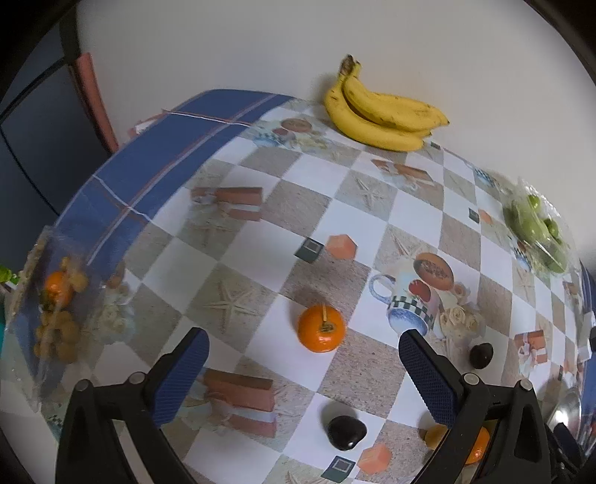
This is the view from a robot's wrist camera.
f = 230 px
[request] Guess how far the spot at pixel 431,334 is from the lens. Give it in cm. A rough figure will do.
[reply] Estimated at 18 cm.
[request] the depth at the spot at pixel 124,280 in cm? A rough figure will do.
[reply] Approximately 19 cm.
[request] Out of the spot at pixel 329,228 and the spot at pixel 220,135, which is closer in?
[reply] The spot at pixel 329,228, by the look of it.
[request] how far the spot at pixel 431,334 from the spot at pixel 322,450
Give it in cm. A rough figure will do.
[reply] Approximately 14 cm.
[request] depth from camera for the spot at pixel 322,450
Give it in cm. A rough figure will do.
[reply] Approximately 14 cm.
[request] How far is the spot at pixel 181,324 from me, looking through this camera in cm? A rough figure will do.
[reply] It's roughly 18 cm from the lens.
